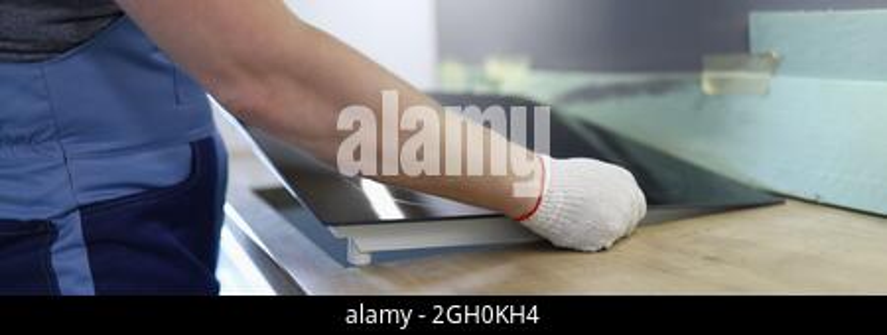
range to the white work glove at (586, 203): 1.23 meters
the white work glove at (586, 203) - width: 0.09 meters
